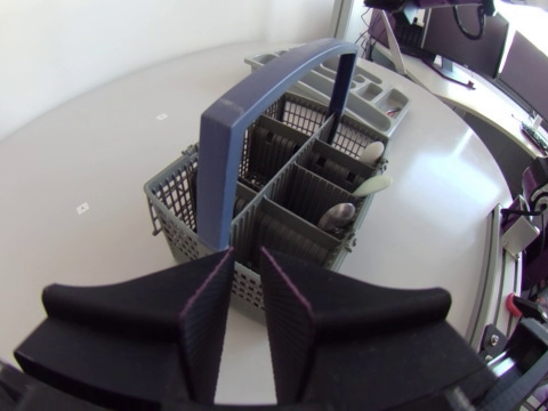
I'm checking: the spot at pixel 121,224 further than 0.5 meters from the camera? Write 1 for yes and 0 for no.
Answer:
0
